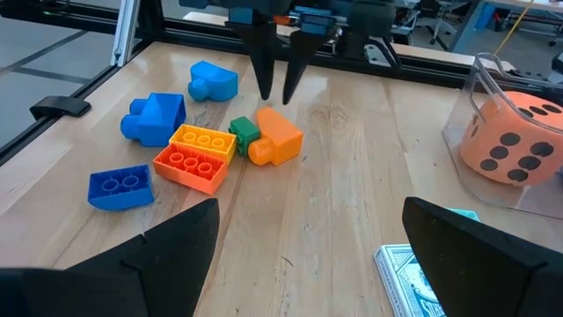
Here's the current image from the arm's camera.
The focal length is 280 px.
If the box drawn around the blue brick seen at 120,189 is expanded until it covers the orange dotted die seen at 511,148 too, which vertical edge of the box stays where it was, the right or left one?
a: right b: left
b: left
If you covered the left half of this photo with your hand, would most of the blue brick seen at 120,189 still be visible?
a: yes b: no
b: no
